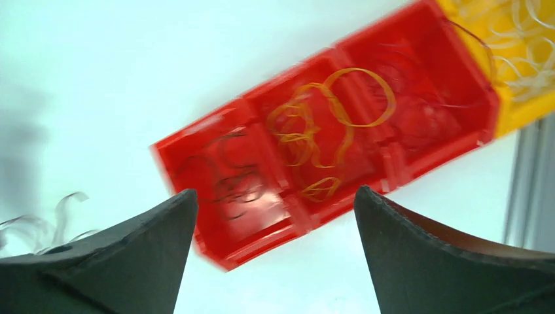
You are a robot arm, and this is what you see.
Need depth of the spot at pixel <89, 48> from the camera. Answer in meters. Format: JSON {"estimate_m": 0.456}
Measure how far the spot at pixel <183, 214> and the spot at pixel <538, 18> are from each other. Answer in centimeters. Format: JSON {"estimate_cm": 43.7}
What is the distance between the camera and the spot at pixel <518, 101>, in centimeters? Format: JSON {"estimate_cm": 33.8}
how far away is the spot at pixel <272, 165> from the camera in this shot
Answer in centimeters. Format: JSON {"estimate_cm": 31.8}
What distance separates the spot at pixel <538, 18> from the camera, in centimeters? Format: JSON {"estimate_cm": 32.4}
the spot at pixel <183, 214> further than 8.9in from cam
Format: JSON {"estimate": false}
